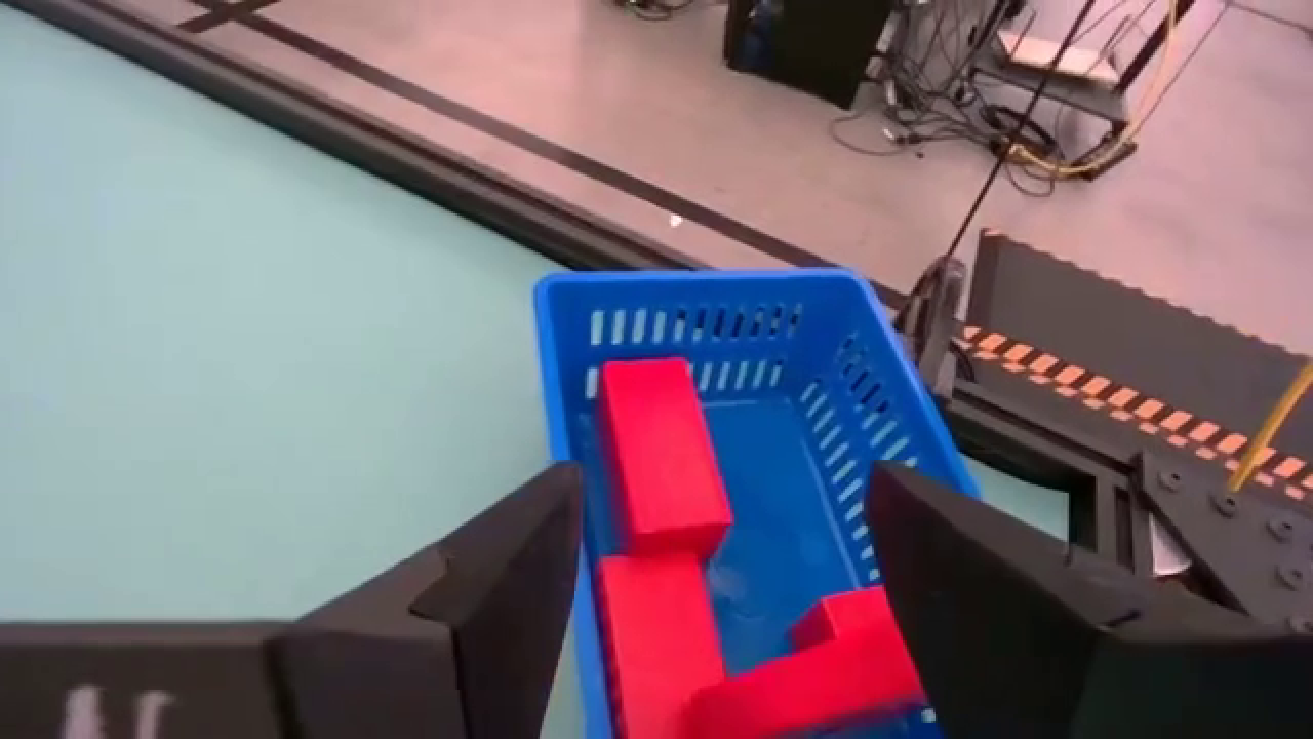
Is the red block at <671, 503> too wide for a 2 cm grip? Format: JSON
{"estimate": true}
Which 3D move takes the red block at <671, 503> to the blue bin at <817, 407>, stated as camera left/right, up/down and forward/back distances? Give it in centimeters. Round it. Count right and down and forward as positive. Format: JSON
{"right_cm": 5, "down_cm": -2, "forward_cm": 6}
